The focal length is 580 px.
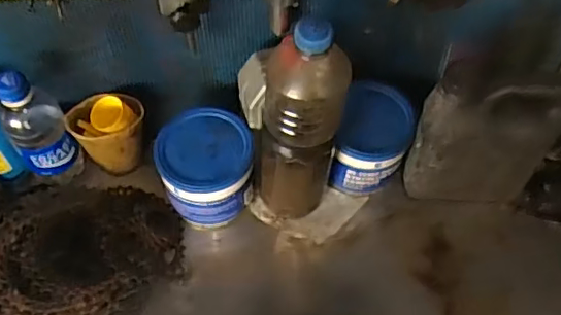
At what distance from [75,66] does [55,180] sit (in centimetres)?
15.1

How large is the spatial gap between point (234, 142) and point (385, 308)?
0.236m

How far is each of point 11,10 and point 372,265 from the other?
44.9cm

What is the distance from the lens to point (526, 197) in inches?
26.69

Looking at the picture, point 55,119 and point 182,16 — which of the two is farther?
point 55,119

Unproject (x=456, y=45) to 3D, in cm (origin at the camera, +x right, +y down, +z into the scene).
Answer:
(19.7, -12.6, 64.7)

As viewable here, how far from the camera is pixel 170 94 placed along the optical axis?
67.8 cm

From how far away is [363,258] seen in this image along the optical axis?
635 mm

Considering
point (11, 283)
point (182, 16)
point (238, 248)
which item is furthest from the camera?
point (238, 248)

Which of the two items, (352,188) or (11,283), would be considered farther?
(352,188)

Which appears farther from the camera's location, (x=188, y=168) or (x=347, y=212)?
(x=347, y=212)

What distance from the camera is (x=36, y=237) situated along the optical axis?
60.1 centimetres

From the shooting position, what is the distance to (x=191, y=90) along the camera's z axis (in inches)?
26.67

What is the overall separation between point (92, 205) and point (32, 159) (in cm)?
8.2

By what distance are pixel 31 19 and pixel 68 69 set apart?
67 millimetres

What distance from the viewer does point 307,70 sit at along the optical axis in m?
0.492

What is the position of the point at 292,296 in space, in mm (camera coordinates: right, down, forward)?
(13, 151, 623)

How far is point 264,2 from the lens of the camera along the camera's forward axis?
21.82 inches

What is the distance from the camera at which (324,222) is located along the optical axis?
65.4cm

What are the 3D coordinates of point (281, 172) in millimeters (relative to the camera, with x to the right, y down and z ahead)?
(1, 15, 573)

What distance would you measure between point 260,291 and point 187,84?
0.251m

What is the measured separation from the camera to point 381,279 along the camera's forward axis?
0.619 metres

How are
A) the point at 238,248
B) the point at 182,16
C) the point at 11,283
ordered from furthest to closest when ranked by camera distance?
1. the point at 238,248
2. the point at 11,283
3. the point at 182,16
